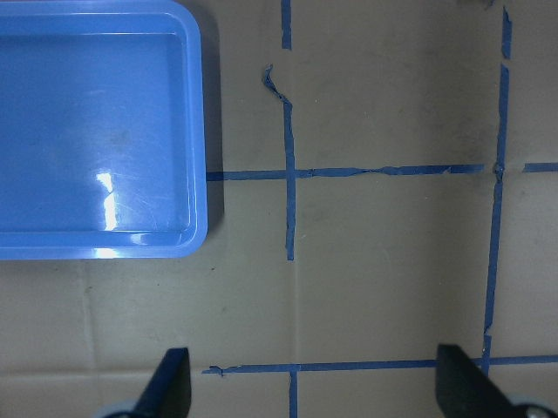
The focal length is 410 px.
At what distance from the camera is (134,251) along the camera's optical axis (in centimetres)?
44.4

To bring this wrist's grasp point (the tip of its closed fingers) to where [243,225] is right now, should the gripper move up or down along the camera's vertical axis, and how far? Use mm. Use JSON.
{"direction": "up", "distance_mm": 39}

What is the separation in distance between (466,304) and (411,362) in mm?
98

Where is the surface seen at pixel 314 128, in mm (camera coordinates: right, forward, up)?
(37, 452, 90)

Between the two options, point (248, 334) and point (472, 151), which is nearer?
point (472, 151)

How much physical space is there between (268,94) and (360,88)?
0.333 feet

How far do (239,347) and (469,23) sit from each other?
0.45 metres

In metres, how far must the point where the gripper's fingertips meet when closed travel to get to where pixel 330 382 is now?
0.39

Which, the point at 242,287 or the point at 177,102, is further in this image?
the point at 242,287

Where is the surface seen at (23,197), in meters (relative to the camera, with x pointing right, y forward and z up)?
(-0.294, 0.463, 0.014)

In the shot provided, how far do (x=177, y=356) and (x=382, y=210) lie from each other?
0.37 metres

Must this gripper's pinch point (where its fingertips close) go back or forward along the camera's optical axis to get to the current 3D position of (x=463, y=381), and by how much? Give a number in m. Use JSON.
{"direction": "back", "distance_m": 0.037}

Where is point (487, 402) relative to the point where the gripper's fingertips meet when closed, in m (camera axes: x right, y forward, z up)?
(0.045, -0.050, 0.005)

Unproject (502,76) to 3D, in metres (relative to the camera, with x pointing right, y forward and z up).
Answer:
(0.244, 0.444, 0.146)

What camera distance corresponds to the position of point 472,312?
494 millimetres

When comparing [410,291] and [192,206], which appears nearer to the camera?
[192,206]

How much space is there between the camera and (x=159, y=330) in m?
0.49

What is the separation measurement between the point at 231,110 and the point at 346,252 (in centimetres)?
21.1

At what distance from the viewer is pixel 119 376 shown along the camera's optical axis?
0.51 meters

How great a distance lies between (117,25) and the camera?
0.42m

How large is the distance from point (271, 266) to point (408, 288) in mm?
167

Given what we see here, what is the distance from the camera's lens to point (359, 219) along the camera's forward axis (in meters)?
0.47

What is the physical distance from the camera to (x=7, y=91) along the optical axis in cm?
44.2

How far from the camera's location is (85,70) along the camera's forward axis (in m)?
0.44

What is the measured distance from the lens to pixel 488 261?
48.3 centimetres
